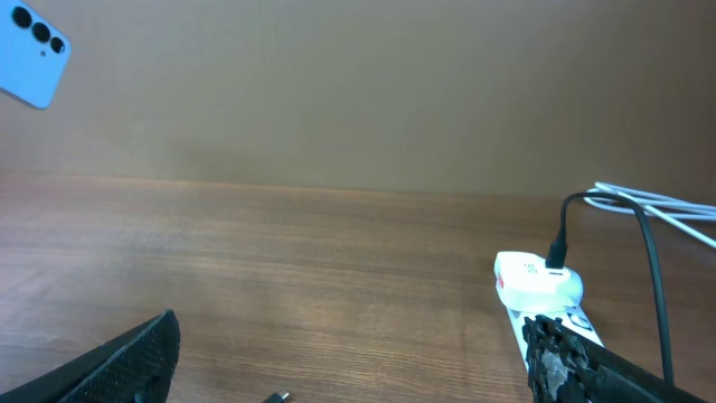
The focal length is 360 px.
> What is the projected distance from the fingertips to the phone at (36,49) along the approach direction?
Approx. 0.235 m.
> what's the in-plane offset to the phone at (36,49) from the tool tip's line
0.254 m to the left / 0.061 m up.
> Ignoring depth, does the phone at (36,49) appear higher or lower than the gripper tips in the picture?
Higher.
